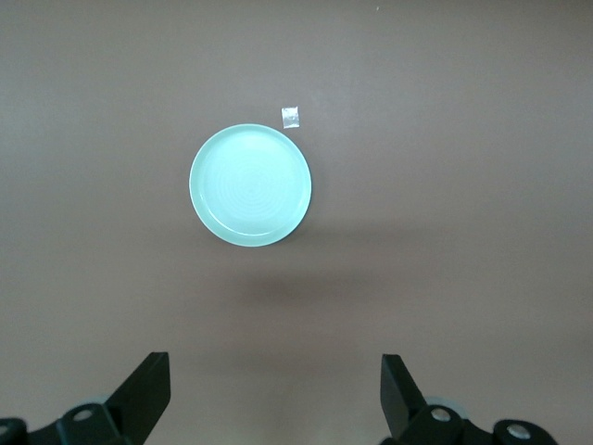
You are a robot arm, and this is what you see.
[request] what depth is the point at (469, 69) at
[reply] 51.8 cm or so.
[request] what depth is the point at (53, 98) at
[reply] 54.0 cm or so.
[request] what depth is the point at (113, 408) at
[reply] 11.3 cm or so.
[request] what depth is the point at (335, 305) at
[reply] 59.2 cm or so.
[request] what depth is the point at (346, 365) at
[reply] 61.2 cm or so.
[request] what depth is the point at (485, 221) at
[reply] 55.9 cm or so.
